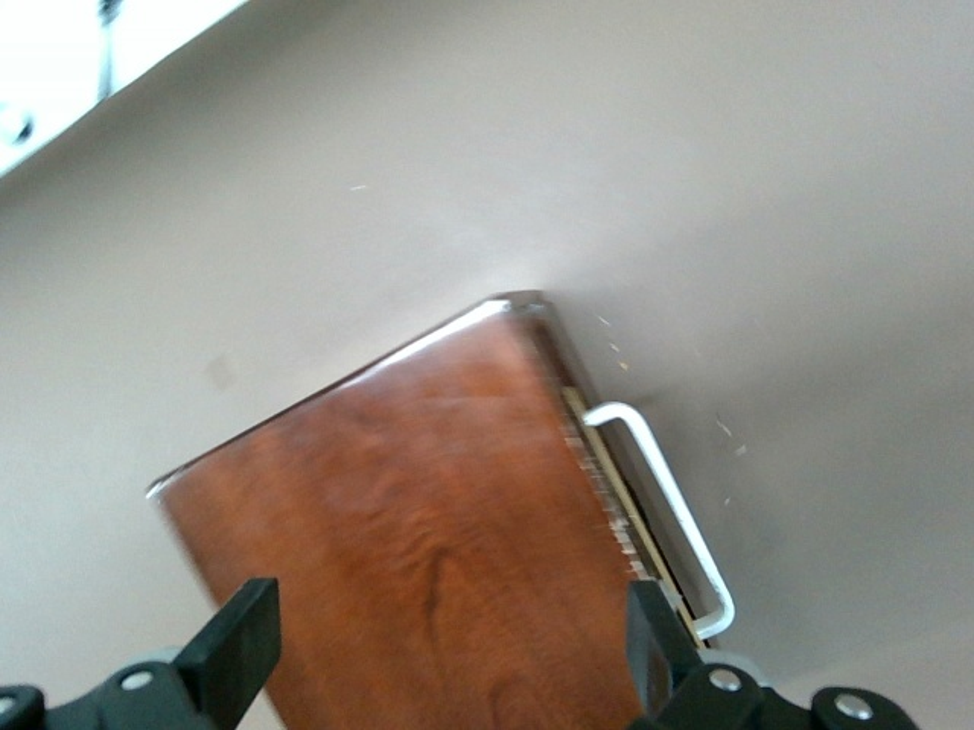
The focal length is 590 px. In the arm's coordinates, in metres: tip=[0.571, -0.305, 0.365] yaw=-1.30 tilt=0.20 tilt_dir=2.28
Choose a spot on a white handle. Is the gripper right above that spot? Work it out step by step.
White handle: at (716, 622)
Where the gripper would land: (528, 432)
Gap right in the image: about 0.114 m
Gap up in the image: about -0.135 m
Image right, in the arm's axes = (cos(yaw), sin(yaw)) = (cos(-1.30), sin(-1.30)) = (0.267, -0.964)
Image up, in the arm's axes = (-sin(yaw), cos(yaw)) = (0.964, 0.267)
Move = gap right * image right + gap up * image up = 0.114 * (0.267, -0.964) + (-0.135) * (0.964, 0.267) = (-0.100, -0.146) m
New position = tip + move = (0.571, -0.305) + (-0.100, -0.146) = (0.471, -0.451) m
Length of the move = sqrt((-0.100)^2 + (-0.146)^2) = 0.177 m
Lined up (within 0.02 m)? 0.177 >= 0.02, so no
